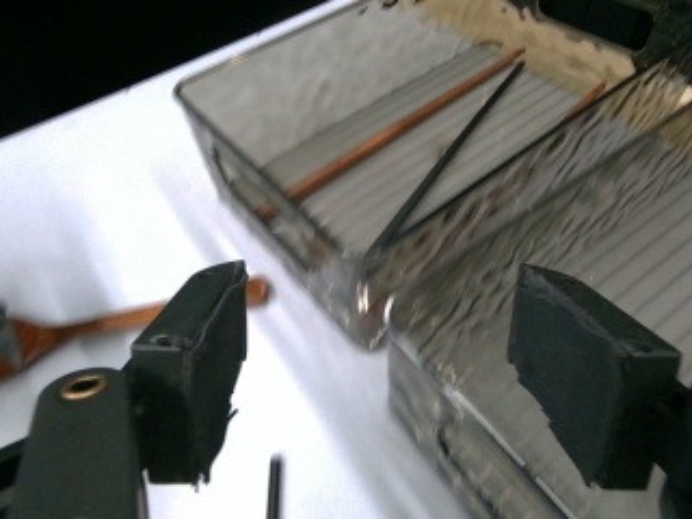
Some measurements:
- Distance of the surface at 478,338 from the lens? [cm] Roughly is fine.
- 23 cm
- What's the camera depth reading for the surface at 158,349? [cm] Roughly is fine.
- 6 cm
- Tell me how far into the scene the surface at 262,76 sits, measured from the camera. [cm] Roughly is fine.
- 27 cm
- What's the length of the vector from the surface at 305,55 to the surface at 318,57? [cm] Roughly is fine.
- 1 cm
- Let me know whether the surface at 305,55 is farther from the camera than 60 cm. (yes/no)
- no
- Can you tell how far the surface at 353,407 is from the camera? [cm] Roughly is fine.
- 21 cm
